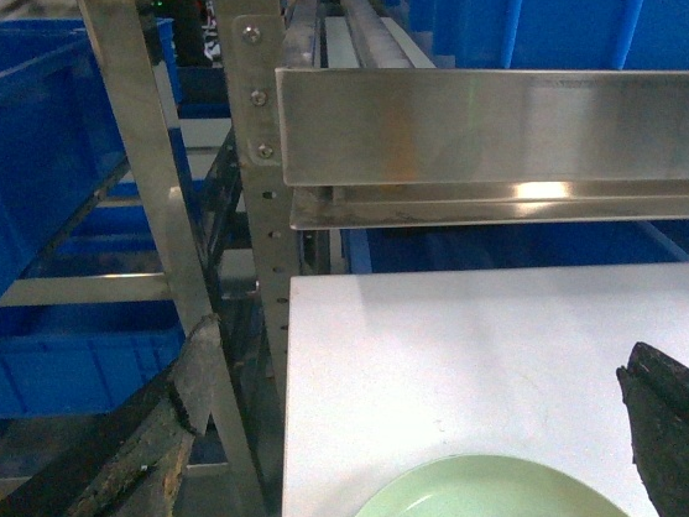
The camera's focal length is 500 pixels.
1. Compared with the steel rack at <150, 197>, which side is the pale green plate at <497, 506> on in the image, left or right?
right
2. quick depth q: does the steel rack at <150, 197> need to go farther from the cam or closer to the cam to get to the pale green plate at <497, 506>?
closer
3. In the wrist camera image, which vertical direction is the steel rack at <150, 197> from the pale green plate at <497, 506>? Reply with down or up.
up
